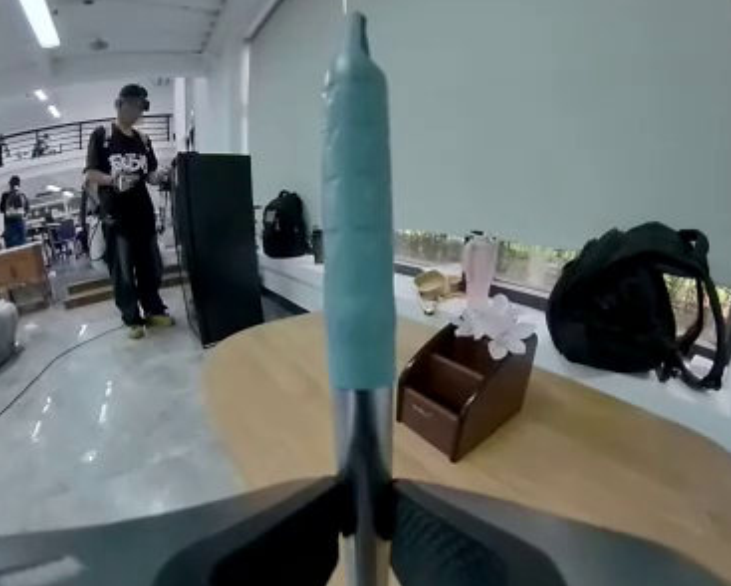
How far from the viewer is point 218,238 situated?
59.54 inches

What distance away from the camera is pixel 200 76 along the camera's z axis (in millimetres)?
3412

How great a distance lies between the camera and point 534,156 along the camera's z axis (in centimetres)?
87.3

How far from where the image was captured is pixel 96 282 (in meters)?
2.722

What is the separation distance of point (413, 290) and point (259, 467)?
102.8cm

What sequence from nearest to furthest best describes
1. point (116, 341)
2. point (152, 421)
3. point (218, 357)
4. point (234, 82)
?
point (218, 357) → point (152, 421) → point (116, 341) → point (234, 82)

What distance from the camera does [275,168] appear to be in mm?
2423

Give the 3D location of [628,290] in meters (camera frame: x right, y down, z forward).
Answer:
(0.552, -0.024, 0.518)

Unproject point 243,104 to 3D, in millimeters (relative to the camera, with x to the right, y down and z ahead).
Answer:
(-1201, -1922, 2728)

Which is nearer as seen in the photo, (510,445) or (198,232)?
(510,445)

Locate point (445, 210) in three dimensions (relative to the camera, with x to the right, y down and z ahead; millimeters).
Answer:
(320, -339, 1195)

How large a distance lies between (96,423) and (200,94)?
4298 mm

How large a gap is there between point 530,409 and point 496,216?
2.673ft

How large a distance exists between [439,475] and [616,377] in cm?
60.4

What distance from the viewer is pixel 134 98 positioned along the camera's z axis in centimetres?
149.6

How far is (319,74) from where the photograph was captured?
67.00 inches

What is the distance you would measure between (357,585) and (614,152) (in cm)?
105.9

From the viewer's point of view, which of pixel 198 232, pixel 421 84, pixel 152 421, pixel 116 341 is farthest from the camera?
pixel 116 341

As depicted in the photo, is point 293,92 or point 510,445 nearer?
point 510,445

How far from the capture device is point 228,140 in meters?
2.781

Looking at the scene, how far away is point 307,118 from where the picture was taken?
1.897 metres

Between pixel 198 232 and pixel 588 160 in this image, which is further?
pixel 198 232

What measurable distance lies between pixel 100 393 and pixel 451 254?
1.813 metres
